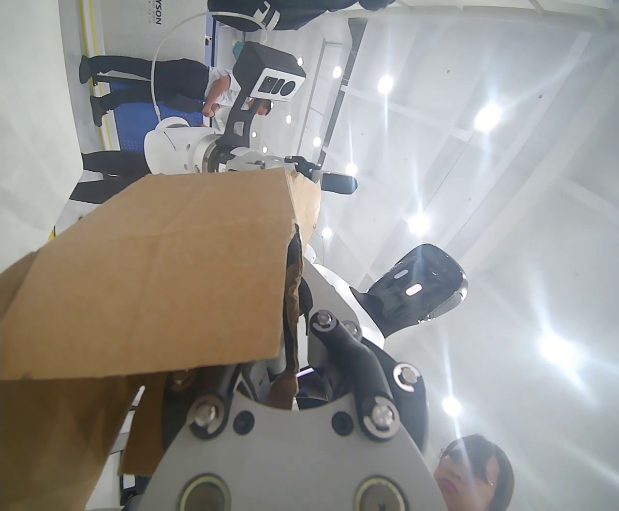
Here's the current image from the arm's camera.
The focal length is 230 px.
1. Checking: how far is the surface at 451,153 from my camera right now? I need it in centimetres. Roughly is fine. Say it as you would aloud.
three hundred fifty-eight centimetres
2. Along the optical axis, what's the offset from the surface at 387,371 to the surface at 534,237? I need it in centimetres. Roughly is fine. Say it as you would aloud.
two hundred seventy-five centimetres
3. Estimate depth: the surface at 175,88. I need it in centimetres. Roughly is fine. Say it as you would aloud.
two hundred four centimetres
4. In this photo, does the surface at 467,364 lie less than 700 centimetres from the point the shot was taken from?
yep
5. For this image, is the camera closer to the surface at 531,256 or not, when compared with the surface at 435,69?
yep
